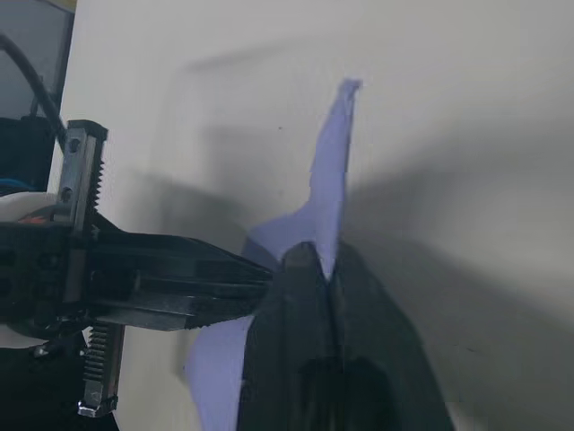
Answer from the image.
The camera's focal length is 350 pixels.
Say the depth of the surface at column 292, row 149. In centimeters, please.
approximately 14.0 centimeters
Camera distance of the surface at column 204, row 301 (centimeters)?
approximately 11.4 centimeters
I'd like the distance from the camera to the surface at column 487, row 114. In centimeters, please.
approximately 8.7 centimeters
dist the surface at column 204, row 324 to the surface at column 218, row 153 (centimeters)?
approximately 9.5 centimeters
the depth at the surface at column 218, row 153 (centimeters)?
approximately 18.3 centimeters
